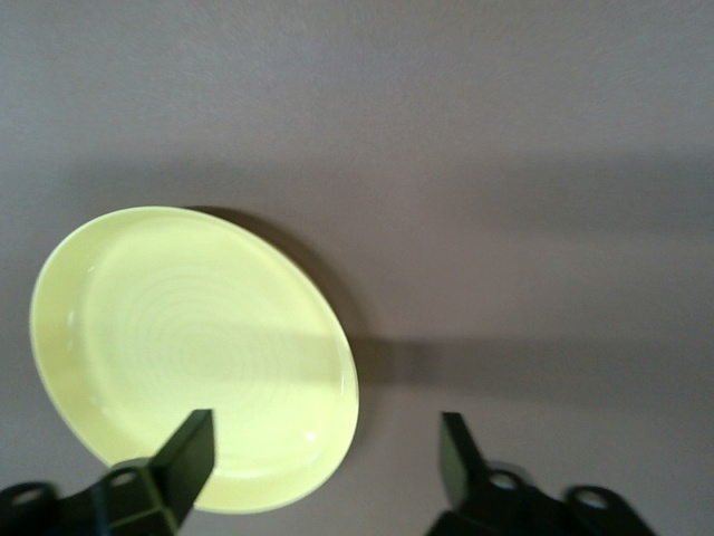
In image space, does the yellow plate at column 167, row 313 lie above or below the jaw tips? above
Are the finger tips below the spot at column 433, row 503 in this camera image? no
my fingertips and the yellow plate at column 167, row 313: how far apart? 122 mm
